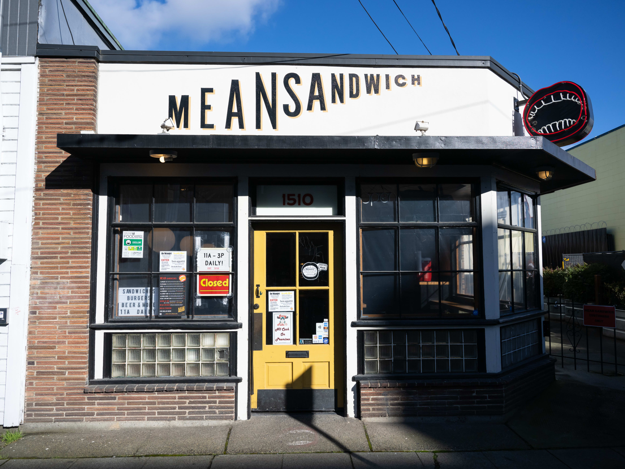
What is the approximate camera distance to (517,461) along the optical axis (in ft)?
13.8

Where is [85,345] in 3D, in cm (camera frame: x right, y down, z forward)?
(-276, 135, 502)

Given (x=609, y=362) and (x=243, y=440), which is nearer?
(x=243, y=440)

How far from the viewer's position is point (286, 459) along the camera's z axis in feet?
13.8

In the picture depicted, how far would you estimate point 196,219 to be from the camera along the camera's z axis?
5.32m

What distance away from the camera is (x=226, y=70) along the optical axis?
17.9 feet

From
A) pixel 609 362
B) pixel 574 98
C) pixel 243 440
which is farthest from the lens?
pixel 609 362

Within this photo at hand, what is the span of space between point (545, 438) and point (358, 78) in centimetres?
493

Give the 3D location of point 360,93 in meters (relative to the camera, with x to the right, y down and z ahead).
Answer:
(0.64, -1.88, 5.51)

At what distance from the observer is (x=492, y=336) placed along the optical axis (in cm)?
534

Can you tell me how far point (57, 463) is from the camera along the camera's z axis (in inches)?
165

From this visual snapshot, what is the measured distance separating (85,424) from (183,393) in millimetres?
1209

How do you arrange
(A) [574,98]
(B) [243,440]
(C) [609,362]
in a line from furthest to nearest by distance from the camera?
(C) [609,362] → (A) [574,98] → (B) [243,440]

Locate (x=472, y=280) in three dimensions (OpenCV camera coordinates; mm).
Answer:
(2129, 606, 5480)

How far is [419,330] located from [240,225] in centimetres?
267

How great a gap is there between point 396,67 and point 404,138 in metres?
1.31

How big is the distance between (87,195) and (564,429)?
6.46 metres

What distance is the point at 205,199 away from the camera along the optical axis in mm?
5371

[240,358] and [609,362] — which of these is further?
[609,362]

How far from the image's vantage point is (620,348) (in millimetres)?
9219

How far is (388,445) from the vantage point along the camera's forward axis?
4.50 m

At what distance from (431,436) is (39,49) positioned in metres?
6.70
